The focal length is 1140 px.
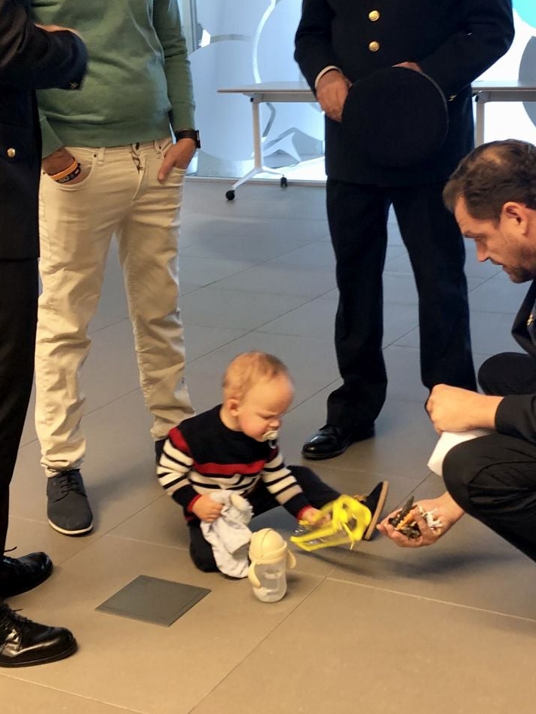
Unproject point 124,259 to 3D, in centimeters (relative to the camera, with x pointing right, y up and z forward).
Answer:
(-35, 24, 281)

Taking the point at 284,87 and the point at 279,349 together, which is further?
the point at 284,87

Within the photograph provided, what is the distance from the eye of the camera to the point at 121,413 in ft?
11.3

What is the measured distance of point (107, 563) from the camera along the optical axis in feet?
8.28

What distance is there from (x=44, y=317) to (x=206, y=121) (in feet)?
20.5

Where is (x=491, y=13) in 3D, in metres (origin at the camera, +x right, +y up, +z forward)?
(0.56, 0.86, 2.82)

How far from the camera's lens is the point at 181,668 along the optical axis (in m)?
2.10

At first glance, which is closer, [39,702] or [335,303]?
[39,702]

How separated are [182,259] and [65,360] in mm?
3037

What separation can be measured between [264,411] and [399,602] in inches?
18.5

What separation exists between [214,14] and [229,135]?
0.93m

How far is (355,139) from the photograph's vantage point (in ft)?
9.52

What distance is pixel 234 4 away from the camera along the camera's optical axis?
860 cm

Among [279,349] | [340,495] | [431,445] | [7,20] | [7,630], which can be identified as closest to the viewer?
[7,20]

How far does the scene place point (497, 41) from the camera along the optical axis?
2831 mm

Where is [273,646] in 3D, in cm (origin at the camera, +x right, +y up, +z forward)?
(1, -55, 216)

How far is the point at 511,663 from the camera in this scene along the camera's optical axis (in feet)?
6.76

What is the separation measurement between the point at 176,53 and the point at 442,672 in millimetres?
1592

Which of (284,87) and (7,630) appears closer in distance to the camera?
(7,630)

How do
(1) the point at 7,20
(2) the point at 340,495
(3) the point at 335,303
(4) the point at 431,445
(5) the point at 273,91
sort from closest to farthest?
(1) the point at 7,20
(2) the point at 340,495
(4) the point at 431,445
(3) the point at 335,303
(5) the point at 273,91

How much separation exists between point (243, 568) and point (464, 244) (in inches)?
42.9

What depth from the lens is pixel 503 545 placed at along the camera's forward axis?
8.33 ft

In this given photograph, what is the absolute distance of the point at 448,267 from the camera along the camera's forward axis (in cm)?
295
